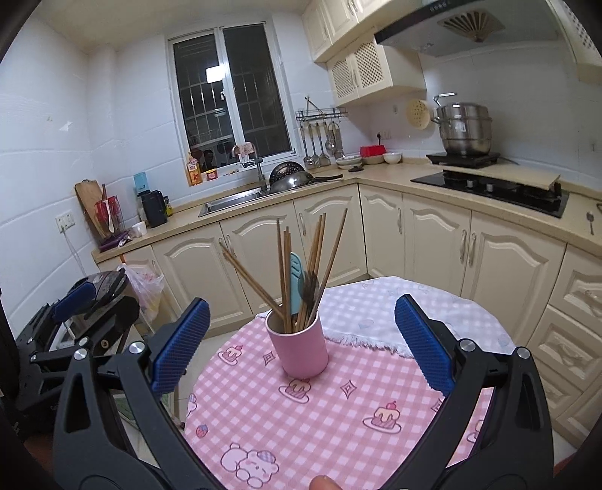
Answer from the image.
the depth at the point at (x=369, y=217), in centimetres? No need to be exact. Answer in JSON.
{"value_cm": 142}
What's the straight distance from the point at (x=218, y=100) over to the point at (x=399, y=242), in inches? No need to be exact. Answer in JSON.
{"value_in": 67}
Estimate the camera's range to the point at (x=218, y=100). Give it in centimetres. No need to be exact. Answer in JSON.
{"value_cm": 157}
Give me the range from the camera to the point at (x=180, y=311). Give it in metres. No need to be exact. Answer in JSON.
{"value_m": 1.27}
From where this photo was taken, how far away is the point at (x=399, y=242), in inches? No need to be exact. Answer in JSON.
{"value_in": 47}
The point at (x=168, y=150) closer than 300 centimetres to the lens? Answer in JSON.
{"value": true}
